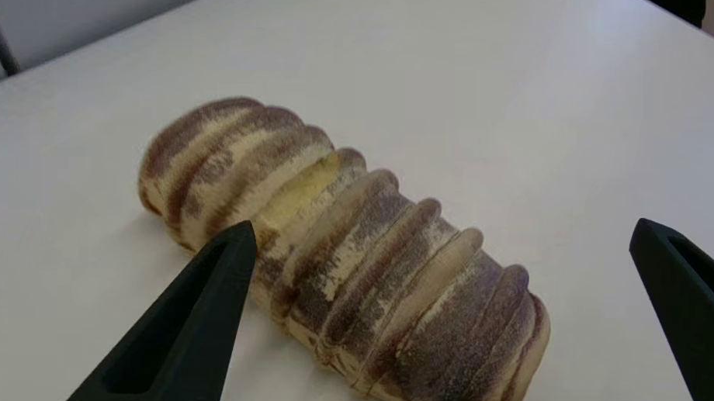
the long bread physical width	6.0 cm
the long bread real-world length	15.0 cm
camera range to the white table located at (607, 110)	29.7 cm
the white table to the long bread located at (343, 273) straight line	21.9 cm
